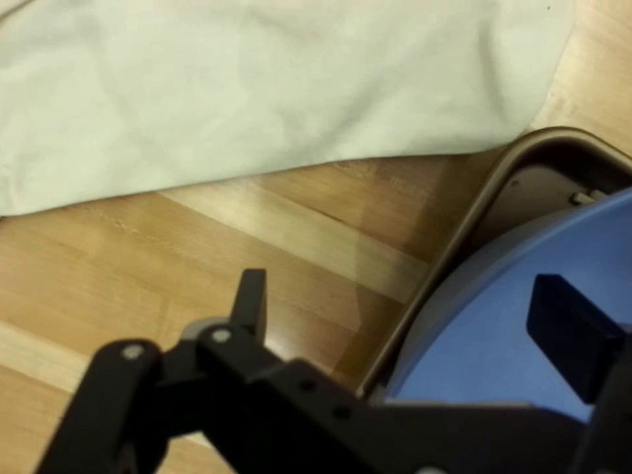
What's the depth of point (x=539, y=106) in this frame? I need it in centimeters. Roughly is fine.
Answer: approx. 23 cm
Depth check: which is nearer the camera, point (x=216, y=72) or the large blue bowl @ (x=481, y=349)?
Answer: point (x=216, y=72)
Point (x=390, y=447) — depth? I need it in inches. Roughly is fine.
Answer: approx. 3 in
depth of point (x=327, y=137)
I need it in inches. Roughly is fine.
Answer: approx. 10 in
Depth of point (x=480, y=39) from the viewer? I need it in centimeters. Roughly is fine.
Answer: approx. 22 cm
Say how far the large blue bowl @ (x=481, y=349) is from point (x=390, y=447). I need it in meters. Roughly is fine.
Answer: approx. 0.23 m
